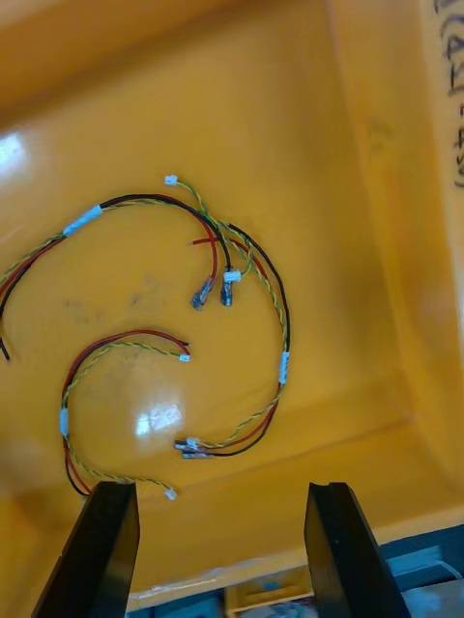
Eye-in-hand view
Query: please estimate depth for the bin floor at (x=320, y=136)
[centimetres]
Result: 18.4
Query: How much distance separates the camera from pixel (x=47, y=361), in centimetres?
Result: 23.1
Query: At what distance from the camera does pixel (x=154, y=230) appear, in centimetres?
Result: 19.9
